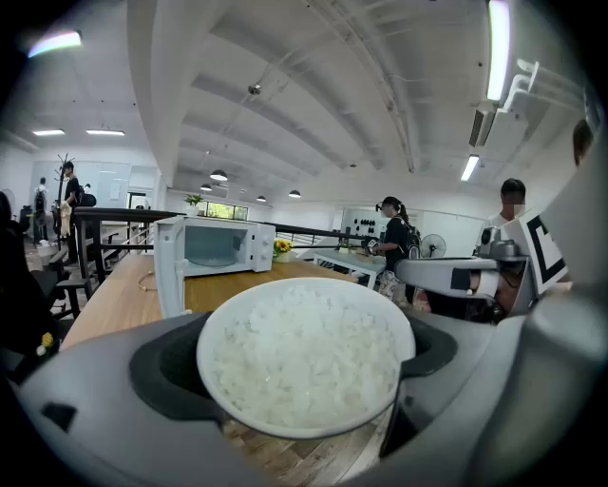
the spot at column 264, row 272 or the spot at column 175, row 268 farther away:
the spot at column 264, row 272
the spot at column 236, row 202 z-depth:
6014 millimetres
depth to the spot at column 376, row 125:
2555 millimetres
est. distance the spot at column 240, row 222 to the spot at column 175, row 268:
476 millimetres
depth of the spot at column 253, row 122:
2960 millimetres
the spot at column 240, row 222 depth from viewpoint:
644 millimetres
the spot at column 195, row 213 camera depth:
544 millimetres
